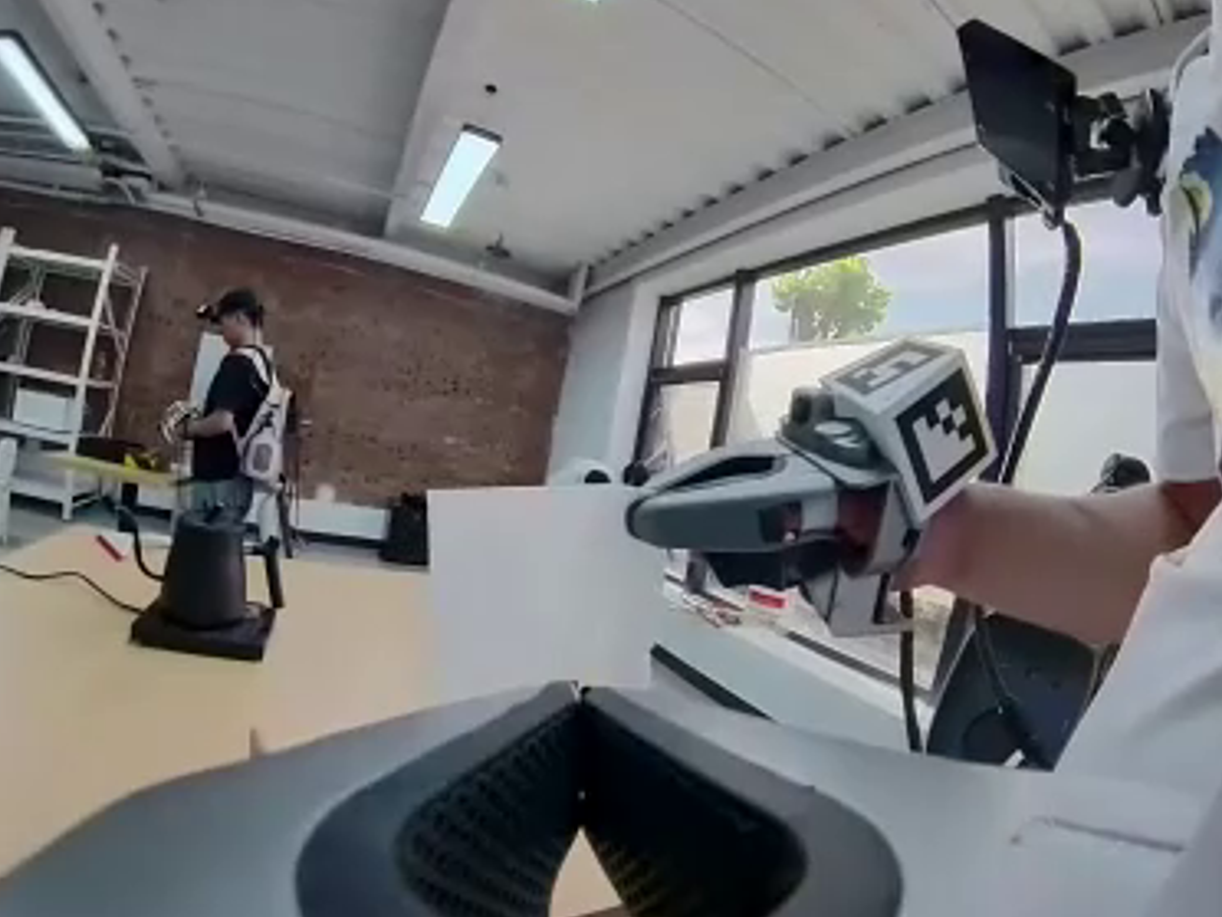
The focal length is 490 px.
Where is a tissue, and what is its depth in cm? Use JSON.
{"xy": [540, 586], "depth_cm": 25.2}
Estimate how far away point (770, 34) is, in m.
1.531
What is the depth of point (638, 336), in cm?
390.0
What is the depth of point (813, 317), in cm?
270.3
